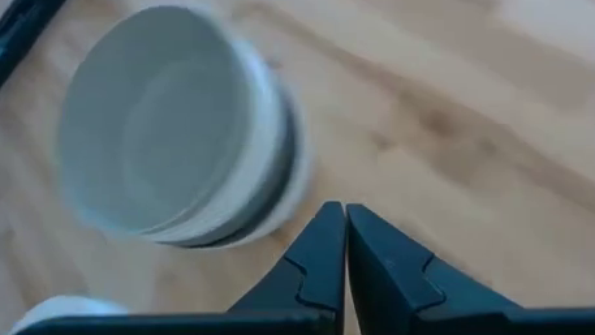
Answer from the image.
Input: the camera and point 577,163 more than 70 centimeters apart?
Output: no
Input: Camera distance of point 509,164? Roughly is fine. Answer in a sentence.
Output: Seen from the camera, point 509,164 lies at a depth of 31 centimeters.
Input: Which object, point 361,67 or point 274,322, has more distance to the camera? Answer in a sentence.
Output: Between point 361,67 and point 274,322, the one lying at greater depth is point 361,67.
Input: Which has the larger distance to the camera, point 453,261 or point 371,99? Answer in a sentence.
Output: Comparing how far point 453,261 and point 371,99 are from the camera, the farther is point 371,99.
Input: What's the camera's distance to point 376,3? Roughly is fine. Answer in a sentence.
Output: Looking through the camera, point 376,3 is about 39 centimeters away.
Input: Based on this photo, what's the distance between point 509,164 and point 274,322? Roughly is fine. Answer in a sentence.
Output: The vector from point 509,164 to point 274,322 has a length of 32 centimeters.
